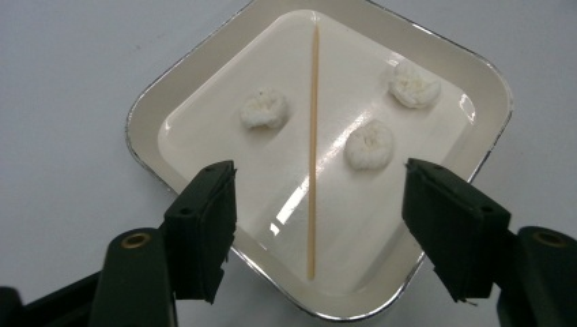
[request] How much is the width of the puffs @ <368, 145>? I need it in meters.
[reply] around 0.023 meters
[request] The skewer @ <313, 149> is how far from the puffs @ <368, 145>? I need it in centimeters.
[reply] around 2.7 centimeters
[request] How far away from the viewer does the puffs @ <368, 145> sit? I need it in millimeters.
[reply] around 143 millimeters
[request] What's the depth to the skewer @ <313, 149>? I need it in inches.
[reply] around 6.0 inches
